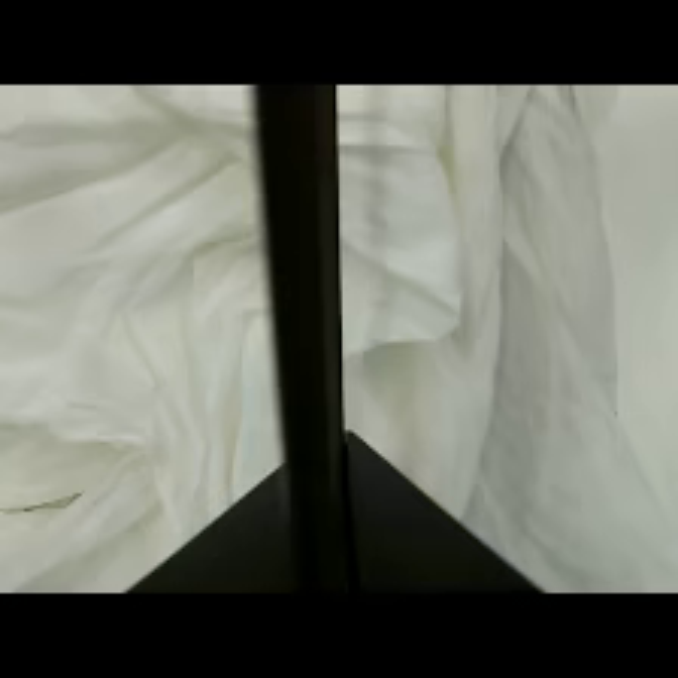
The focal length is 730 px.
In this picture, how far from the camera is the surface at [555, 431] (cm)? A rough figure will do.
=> 29cm.
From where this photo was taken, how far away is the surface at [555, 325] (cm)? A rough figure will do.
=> 29cm.
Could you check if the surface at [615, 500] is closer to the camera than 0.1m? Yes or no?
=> No.
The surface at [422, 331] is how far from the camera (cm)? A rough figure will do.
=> 23cm.
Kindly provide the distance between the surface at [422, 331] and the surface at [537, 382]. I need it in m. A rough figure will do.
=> 0.08m.
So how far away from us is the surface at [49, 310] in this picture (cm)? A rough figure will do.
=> 20cm.
